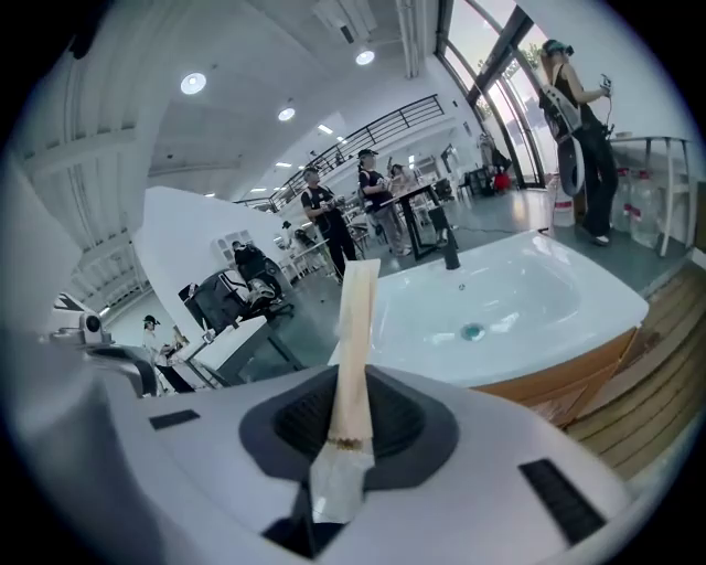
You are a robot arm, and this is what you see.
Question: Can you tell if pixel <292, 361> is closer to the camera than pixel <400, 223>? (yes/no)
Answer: yes

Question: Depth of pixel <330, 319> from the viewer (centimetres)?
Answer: 160cm

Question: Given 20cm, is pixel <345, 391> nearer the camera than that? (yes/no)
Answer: yes

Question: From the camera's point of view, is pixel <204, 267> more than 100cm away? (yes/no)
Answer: yes

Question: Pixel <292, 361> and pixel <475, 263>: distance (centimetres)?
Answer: 109cm

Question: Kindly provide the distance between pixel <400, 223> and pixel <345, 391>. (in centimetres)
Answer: 228cm

